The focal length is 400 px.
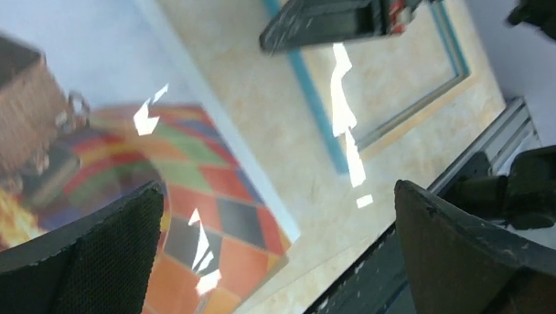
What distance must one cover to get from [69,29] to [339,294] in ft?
1.151

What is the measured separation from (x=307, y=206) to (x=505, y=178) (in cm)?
28.0

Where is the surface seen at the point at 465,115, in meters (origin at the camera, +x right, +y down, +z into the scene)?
(0.295, -0.066, 0.619)

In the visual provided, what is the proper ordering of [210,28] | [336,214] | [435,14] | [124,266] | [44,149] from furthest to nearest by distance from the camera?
1. [435,14]
2. [336,214]
3. [210,28]
4. [44,149]
5. [124,266]

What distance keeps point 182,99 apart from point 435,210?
270 mm

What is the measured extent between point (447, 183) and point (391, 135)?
12.6 cm

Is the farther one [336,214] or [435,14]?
[435,14]

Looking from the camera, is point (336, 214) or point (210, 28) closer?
point (210, 28)

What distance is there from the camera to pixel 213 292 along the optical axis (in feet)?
1.097

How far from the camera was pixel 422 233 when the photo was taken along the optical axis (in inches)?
4.75

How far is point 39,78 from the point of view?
0.280 m

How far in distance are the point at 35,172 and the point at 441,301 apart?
0.886ft

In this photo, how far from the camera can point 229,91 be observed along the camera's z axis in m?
0.375

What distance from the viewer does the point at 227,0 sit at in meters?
0.388

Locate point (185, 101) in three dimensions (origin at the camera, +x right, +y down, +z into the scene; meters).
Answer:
(-0.081, -0.048, 0.343)

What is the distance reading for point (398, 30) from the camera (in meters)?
0.259

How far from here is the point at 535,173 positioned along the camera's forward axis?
461 millimetres

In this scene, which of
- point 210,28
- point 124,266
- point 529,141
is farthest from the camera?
point 529,141

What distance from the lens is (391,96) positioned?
1.701ft

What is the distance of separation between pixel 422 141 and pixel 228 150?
305mm

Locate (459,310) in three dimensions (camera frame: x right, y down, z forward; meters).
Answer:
(0.044, 0.038, 0.097)

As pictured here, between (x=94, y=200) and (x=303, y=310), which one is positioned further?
(x=303, y=310)

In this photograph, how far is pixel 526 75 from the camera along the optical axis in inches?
28.48
